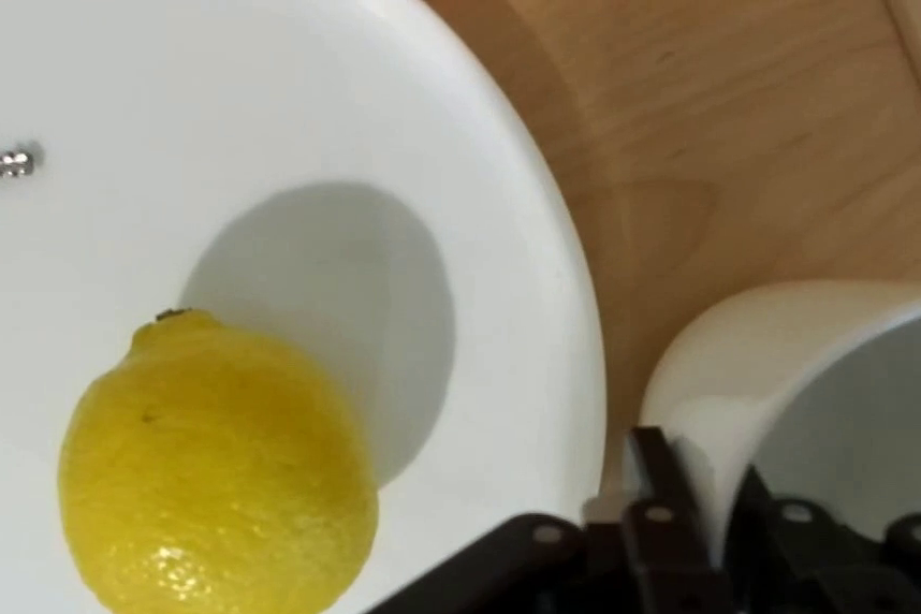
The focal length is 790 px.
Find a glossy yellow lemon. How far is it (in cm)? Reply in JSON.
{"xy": [217, 490], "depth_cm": 15.2}
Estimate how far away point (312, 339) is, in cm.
20.8
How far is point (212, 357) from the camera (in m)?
0.160
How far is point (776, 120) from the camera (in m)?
0.198
